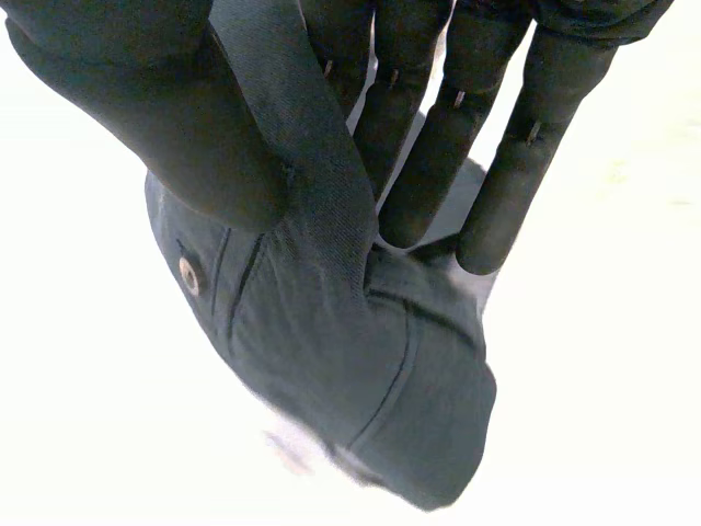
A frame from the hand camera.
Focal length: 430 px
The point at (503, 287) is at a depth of 46.7 centimeters.
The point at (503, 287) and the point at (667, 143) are 29.5 centimeters apart.
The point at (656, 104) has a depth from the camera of 53.9 centimeters.
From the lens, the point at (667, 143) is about 53.0 centimeters away.
